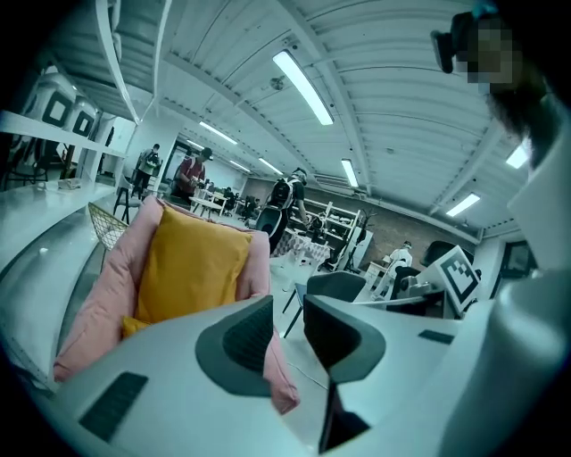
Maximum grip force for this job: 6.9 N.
**Question:** What distance separates the large cushion located at (x=193, y=267) from the camera? Give it in m.
**Answer:** 0.39

**Question:** closest to cam between point (x=338, y=272) and point (x=371, y=206)?
**Answer:** point (x=338, y=272)

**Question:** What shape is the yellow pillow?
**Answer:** Roughly square

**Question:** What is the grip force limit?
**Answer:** 6.9 N

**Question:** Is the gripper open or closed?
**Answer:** Slightly open

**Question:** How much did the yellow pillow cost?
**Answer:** Can't tell from the photo

